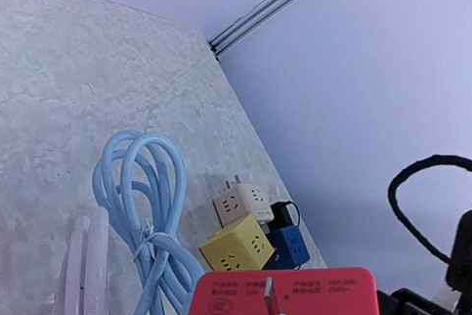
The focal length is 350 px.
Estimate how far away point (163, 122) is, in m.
0.468
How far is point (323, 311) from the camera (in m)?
0.094
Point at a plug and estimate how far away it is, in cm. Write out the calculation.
Pixel: (242, 200)
Edge pixels: (217, 211), (263, 194)
Size in the image = sqrt((263 - 217)**2 + (211 - 194)**2) = 49 px
Real size ~ 6.9 cm
Depth = focal length * real size / size in the image = 350 * 6.9 / 49 = 49.3 cm
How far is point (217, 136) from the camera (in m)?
0.577
